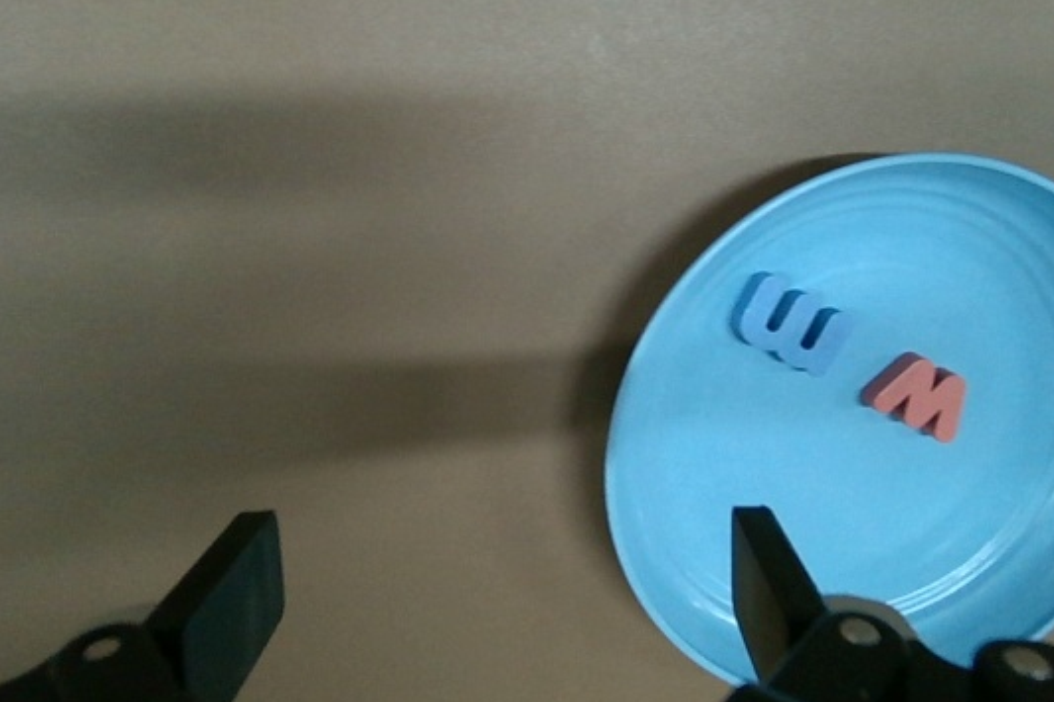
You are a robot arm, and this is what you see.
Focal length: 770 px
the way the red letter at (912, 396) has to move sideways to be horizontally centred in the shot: left.
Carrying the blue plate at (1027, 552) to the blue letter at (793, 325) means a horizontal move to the left in the frame.
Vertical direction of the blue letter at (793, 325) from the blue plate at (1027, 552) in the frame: up
